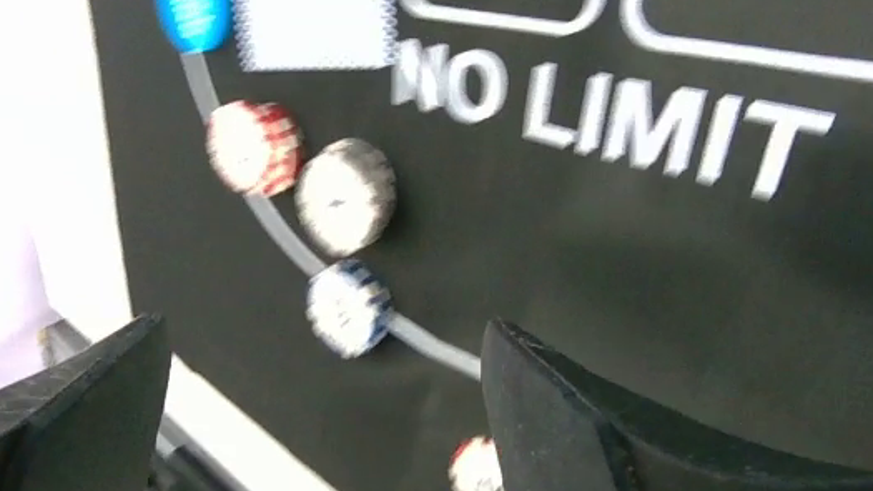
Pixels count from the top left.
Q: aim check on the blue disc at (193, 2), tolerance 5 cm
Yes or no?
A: no
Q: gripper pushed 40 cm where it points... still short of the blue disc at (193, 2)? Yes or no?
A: no
